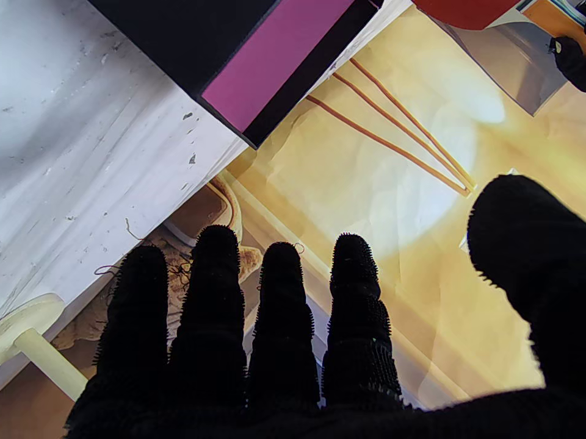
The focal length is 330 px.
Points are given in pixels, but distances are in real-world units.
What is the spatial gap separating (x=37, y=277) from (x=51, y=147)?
156 millimetres

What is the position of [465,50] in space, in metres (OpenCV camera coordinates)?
(0.408, -0.403, 0.815)

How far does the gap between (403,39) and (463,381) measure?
0.711 meters

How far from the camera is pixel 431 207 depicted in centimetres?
65.2

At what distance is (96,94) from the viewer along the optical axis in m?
0.178

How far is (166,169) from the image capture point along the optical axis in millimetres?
335

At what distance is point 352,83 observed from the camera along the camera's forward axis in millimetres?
701

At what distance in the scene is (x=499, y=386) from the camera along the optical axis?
57.8 cm

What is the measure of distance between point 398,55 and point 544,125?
381 mm

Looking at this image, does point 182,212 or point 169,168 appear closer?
point 169,168

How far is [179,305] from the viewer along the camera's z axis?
504 mm

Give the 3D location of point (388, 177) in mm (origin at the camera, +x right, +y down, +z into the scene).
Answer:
(181, -80, 650)

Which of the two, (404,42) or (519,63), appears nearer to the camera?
(404,42)

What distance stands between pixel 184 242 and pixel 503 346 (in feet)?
1.899

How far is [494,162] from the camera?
72.5cm

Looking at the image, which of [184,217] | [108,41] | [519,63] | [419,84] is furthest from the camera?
[519,63]

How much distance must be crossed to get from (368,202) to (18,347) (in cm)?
54.0

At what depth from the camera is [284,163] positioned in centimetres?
61.2

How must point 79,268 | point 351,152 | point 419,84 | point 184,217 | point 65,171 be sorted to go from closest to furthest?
point 65,171
point 79,268
point 184,217
point 351,152
point 419,84

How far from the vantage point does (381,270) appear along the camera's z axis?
594mm

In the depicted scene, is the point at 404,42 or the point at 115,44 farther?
the point at 404,42

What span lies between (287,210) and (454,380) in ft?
1.296

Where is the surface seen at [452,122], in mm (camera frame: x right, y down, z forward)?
(337, -206, 730)
